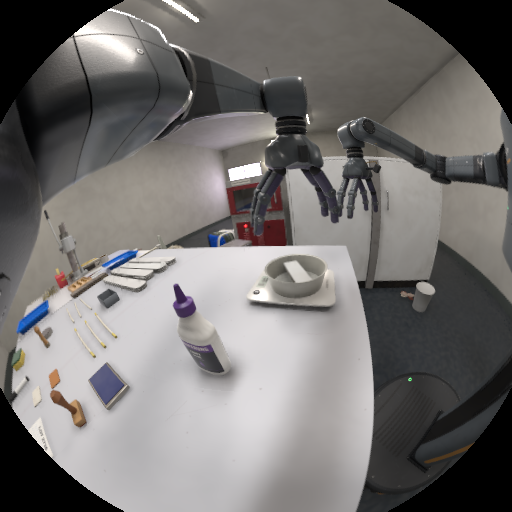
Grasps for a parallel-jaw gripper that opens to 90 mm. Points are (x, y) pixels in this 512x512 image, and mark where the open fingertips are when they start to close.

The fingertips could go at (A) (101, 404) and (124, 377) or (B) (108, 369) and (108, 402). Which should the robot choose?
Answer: A

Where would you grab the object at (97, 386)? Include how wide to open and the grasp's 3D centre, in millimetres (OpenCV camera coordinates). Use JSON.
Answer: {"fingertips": [[96, 397], [120, 372]], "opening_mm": 90, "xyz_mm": [-299, 260, 186]}

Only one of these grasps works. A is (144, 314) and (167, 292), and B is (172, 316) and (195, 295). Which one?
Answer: B

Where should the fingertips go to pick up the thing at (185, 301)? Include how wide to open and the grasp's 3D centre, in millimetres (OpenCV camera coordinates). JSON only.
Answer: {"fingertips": [[176, 316], [193, 295]], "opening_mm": 47, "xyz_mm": [-92, 64, 206]}

